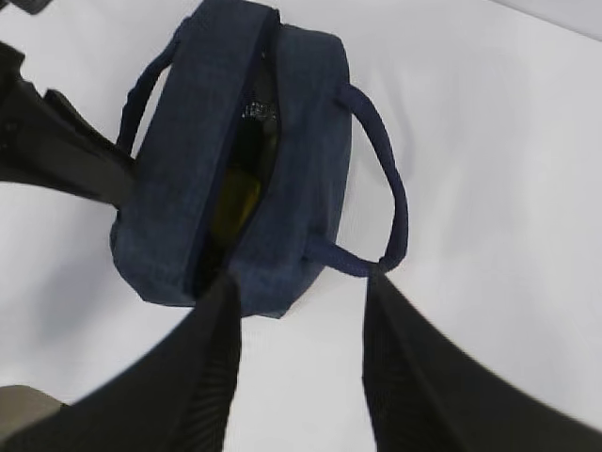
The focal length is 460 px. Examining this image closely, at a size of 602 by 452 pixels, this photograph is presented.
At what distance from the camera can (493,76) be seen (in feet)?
1.685

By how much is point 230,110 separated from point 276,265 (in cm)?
10.0

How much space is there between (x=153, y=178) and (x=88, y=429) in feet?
0.787

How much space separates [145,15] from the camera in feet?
1.763

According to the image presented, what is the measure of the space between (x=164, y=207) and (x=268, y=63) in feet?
0.401

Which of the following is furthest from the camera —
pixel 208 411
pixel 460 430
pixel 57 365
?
pixel 57 365

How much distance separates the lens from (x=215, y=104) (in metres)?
0.288

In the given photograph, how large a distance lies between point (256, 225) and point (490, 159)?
0.318 m

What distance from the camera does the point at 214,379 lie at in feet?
0.304

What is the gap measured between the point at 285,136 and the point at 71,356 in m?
0.322

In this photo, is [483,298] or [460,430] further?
[483,298]

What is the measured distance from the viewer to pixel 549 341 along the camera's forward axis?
447 millimetres

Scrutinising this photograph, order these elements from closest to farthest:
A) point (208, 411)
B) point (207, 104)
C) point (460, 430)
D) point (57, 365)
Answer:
point (460, 430) < point (208, 411) < point (207, 104) < point (57, 365)

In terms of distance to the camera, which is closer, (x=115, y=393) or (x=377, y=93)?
(x=115, y=393)

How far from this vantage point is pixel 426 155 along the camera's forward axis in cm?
49.3

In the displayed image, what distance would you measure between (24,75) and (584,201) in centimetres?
61.6

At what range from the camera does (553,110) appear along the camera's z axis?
50.3cm

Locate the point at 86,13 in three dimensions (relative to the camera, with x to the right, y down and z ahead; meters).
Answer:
(-0.250, -0.225, 0.537)

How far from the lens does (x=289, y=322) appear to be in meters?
0.455

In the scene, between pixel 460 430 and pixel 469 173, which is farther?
pixel 469 173

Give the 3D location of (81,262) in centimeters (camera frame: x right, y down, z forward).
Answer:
(-22.5, 5.4, 47.1)

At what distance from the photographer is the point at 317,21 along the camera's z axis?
532 millimetres

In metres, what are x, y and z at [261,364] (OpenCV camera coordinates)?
(-0.040, 0.150, 0.447)
